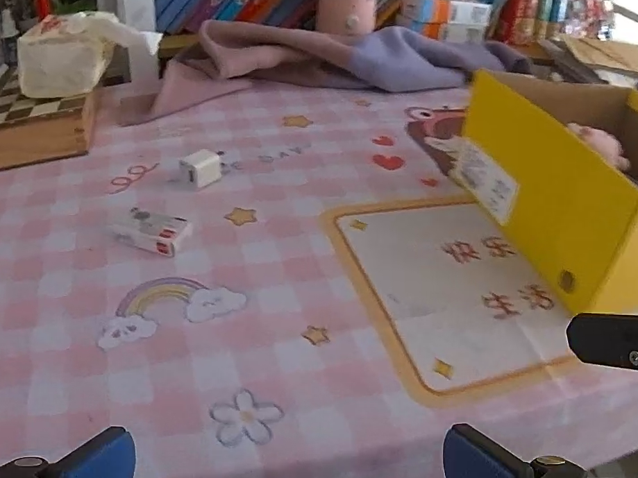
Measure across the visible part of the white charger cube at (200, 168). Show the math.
True size ≈ 3.8 cm
Endpoints: (183, 177), (222, 159)
Apparent size = √((222 - 183)² + (177 - 159)²) = 43 px
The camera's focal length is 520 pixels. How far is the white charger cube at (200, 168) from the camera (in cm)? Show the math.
Distance from the camera = focal length × true size / apparent size = 520 × 3.8 / 43 = 46.0 cm
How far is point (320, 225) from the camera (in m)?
0.43
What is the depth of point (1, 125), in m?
0.46
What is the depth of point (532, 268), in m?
0.41
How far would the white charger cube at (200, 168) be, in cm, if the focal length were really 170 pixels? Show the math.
Distance from the camera = focal length × true size / apparent size = 170 × 3.8 / 43 = 15.0 cm
